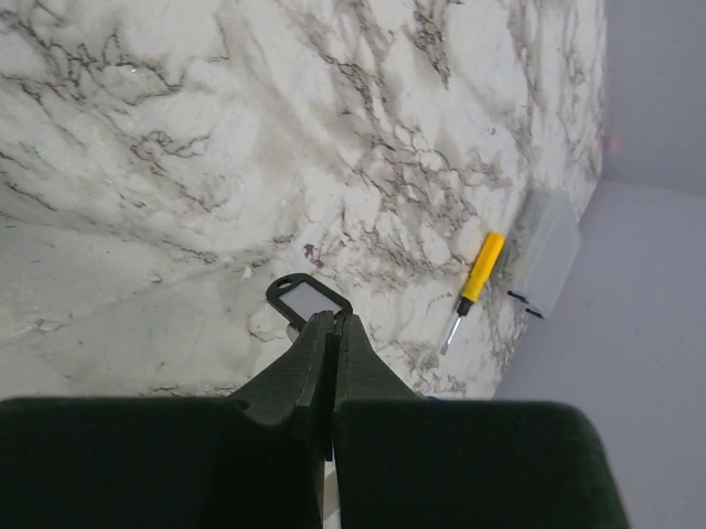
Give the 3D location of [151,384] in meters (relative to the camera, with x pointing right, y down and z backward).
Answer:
(-0.103, 0.058, -0.216)

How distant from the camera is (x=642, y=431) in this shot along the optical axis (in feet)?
2.16

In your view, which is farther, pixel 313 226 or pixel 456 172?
pixel 456 172

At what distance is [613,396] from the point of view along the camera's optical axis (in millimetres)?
694

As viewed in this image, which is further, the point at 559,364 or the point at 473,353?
the point at 559,364

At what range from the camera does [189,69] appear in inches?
7.06

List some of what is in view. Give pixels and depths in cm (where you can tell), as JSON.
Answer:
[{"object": "clear compartment box", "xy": [545, 248]}, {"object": "yellow-handled screwdriver", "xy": [481, 271], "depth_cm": 47.4}]

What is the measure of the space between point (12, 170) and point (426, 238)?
294 mm

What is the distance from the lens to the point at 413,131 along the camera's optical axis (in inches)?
12.34

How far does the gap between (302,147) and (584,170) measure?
0.63 metres

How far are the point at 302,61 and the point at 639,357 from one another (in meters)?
0.73

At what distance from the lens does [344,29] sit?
0.770 feet

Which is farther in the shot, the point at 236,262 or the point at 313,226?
the point at 313,226

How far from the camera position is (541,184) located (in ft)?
1.86

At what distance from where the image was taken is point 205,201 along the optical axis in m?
0.21

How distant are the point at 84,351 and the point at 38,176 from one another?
0.249 feet

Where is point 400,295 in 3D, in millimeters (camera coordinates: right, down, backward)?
(39, 23, -381)

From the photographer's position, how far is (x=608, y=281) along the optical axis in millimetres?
772
